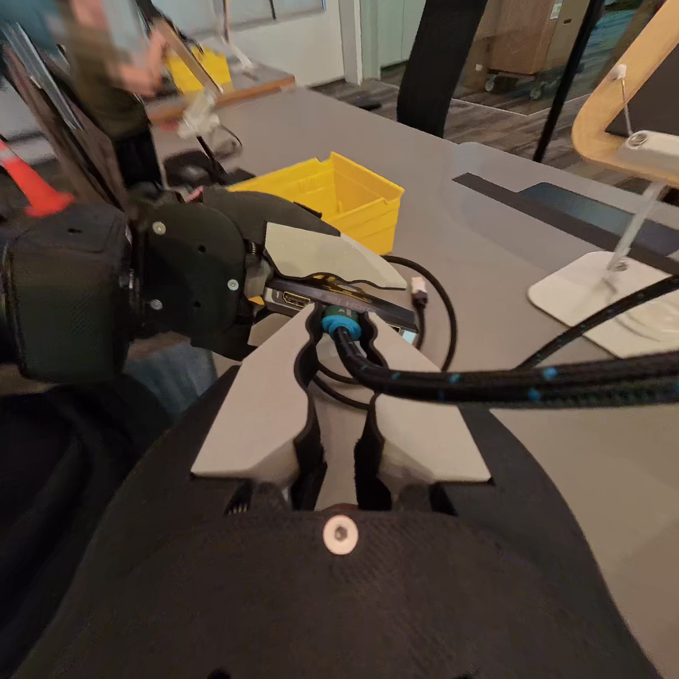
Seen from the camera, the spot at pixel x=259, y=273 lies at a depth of 0.5 feet.
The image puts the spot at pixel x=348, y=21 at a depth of 12.7 feet.
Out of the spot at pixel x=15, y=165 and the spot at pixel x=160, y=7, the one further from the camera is the spot at pixel x=160, y=7.
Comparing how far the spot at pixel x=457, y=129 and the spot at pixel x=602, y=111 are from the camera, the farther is the spot at pixel x=457, y=129.
